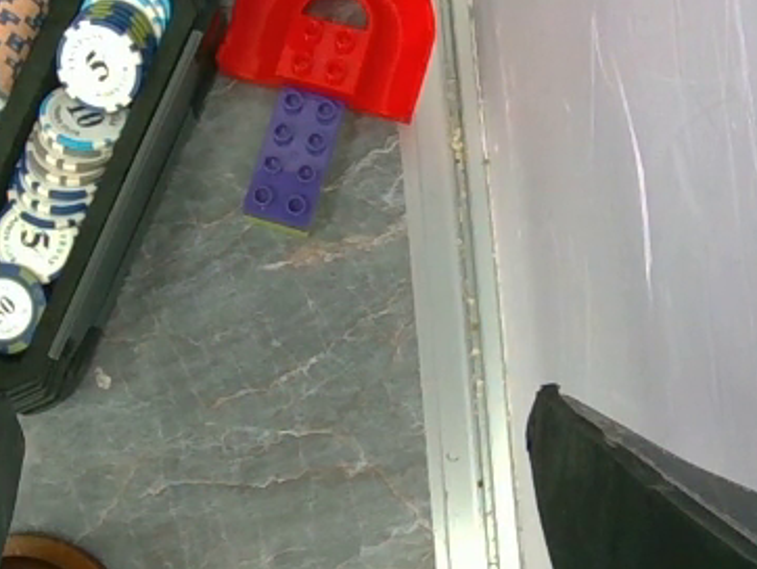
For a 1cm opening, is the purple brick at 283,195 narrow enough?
No.

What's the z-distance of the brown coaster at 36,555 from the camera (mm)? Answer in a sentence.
The estimated depth of the brown coaster at 36,555 from the camera is 406mm.

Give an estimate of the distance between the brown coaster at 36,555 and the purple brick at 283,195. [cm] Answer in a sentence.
distance from the brown coaster at 36,555 to the purple brick at 283,195 is roughly 19.8cm

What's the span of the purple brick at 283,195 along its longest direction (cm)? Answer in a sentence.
Physically, the purple brick at 283,195 is about 6.4cm in length.

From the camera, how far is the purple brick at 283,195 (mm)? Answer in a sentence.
The camera is separated from the purple brick at 283,195 by 419mm.

